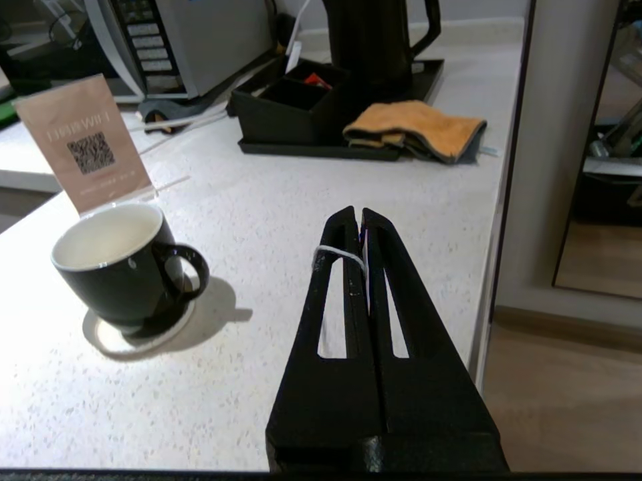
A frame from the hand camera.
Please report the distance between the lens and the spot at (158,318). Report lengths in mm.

376 millimetres

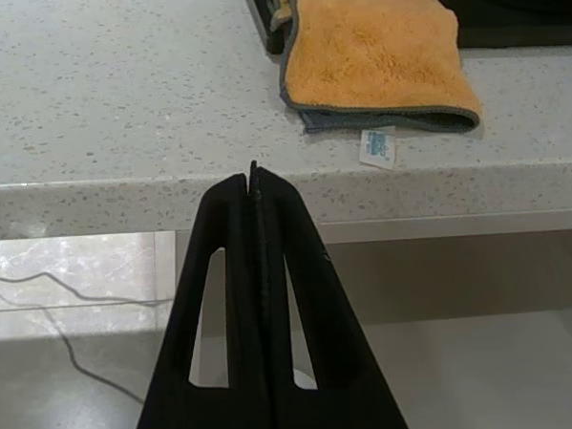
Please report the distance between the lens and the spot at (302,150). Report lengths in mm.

341 millimetres

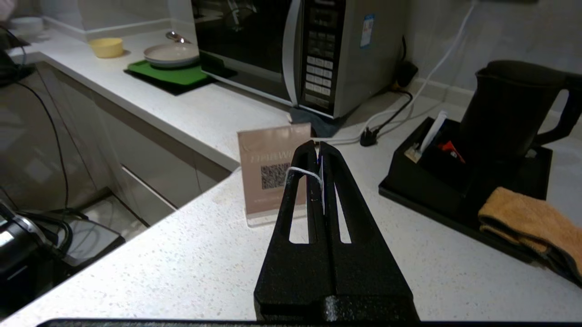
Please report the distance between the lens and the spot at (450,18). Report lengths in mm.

740 millimetres

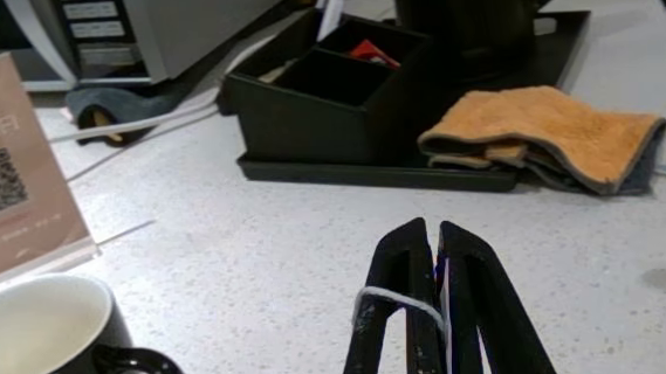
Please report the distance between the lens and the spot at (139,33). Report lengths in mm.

807 millimetres

